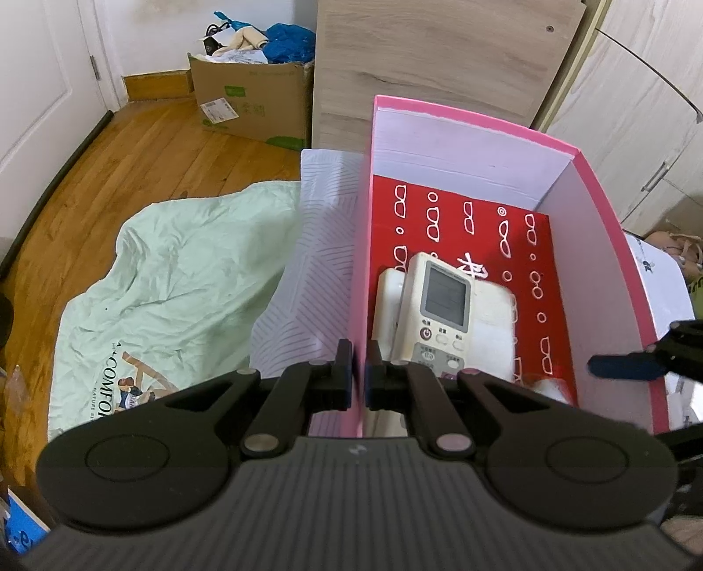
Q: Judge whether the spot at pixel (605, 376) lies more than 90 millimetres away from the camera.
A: Yep.
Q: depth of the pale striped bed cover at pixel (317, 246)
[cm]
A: It's roughly 28.6 centimetres from the lens.
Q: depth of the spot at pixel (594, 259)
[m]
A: It's about 0.229 metres away.
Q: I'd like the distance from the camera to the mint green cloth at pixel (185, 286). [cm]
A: Around 58.4 centimetres.
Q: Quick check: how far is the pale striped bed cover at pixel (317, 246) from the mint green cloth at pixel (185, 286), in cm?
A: Estimated: 42.7 centimetres.
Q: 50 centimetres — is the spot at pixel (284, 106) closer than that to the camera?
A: Nope.
